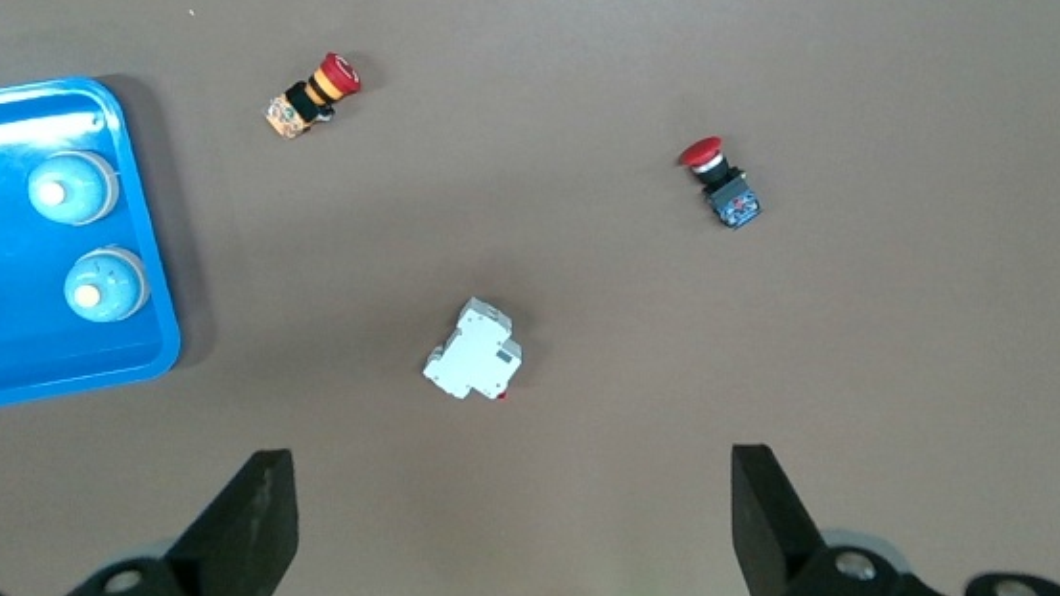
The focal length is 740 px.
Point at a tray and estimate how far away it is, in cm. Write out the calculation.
Position in the image: (18, 345)
Endpoints: (12, 86), (66, 394)
Span in the image = √((66 − 12)² + (394 − 86)²) = 313 px
Real span ≈ 26.5 cm
Depth = focal length × real span / span in the image = 740 × 26.5 / 313 = 62.7 cm
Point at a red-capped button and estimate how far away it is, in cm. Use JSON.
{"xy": [704, 150], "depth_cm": 63.6}
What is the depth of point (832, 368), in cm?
70.0
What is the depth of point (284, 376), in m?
0.68
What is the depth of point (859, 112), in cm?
66.3
